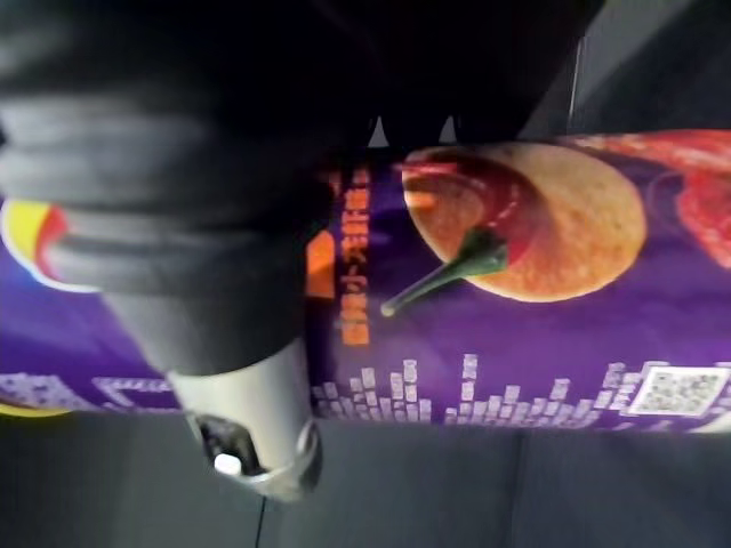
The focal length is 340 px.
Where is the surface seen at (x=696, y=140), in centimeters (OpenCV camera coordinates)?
(7.7, -3.3, 7.6)

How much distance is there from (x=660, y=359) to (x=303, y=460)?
0.252ft

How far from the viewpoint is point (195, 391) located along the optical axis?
6.4cm

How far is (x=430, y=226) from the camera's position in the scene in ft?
0.23

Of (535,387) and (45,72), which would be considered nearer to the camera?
(45,72)

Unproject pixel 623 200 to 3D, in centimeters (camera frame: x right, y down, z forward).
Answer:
(5.4, -1.8, 6.9)

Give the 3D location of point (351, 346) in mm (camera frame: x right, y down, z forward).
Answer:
(-1, 12, 73)

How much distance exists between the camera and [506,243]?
6.8 cm

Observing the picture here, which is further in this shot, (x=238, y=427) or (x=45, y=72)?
(x=238, y=427)

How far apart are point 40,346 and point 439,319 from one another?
0.09m

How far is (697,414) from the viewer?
0.243 feet

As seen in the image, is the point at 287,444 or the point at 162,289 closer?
the point at 162,289

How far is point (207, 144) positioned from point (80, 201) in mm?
20

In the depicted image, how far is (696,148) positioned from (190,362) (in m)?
0.11

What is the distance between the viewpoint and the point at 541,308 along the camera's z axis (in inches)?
2.67

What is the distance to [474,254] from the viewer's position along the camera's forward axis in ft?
0.22

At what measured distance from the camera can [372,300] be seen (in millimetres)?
70

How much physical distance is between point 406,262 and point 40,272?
3.03 inches

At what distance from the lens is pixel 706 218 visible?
0.217 feet

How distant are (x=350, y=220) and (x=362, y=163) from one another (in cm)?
1.7

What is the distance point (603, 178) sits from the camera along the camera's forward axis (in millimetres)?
71
